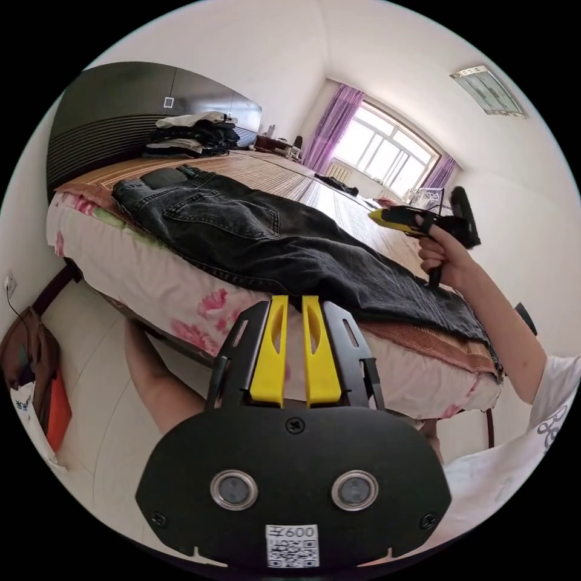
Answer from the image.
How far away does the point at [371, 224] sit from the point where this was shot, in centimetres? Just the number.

109.1

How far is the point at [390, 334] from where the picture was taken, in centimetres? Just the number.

36.6

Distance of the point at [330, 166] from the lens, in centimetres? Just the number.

462.2

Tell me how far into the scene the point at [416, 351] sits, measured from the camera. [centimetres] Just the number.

37.3

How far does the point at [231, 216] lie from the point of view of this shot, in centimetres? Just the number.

35.9

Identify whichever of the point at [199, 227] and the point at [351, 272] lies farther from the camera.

point at [351, 272]

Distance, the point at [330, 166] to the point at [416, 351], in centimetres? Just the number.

617.2

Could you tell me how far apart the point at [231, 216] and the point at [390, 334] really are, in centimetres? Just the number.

46.6

